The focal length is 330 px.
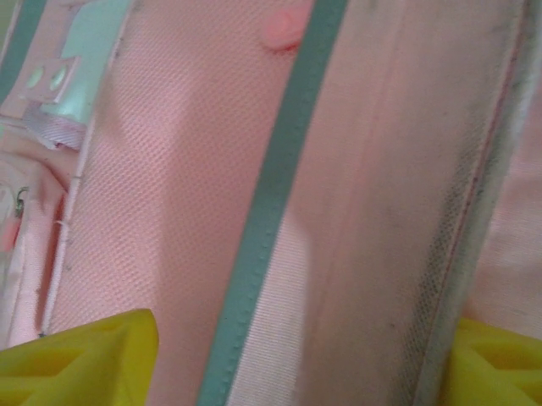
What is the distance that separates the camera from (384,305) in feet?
0.271

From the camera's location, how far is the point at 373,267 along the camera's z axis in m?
0.086

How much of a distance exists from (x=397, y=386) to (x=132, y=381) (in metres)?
0.064

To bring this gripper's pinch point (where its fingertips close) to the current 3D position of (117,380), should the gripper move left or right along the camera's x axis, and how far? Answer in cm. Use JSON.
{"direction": "left", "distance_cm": 3.6}

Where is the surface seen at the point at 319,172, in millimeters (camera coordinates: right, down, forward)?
(14, -8, 96)

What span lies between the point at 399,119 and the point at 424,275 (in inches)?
1.67

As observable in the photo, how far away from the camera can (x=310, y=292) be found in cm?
9.3

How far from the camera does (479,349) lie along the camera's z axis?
69 millimetres

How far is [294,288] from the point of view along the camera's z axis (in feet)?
0.306

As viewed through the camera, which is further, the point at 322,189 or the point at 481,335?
the point at 322,189

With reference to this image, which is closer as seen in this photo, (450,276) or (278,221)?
(450,276)

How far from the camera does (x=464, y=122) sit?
0.080m

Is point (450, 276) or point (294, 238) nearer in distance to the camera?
point (450, 276)

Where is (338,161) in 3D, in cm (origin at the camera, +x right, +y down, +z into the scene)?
(1.9, -1.1, 9.5)

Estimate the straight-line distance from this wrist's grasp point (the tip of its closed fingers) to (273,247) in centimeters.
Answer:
2.2

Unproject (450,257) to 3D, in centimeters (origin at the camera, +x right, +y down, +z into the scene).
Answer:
(3.9, 1.2, 7.3)

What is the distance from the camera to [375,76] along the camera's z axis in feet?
0.310

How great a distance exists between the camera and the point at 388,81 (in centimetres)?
9.4

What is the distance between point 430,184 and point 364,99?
0.103 ft

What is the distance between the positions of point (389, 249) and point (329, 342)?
3.0cm

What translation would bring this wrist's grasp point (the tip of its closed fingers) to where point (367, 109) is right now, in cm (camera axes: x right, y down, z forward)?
(2.5, -6.1, 0.1)

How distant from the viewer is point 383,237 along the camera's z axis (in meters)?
0.087

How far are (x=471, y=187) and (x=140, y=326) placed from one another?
0.086 metres

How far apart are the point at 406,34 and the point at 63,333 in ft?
0.385
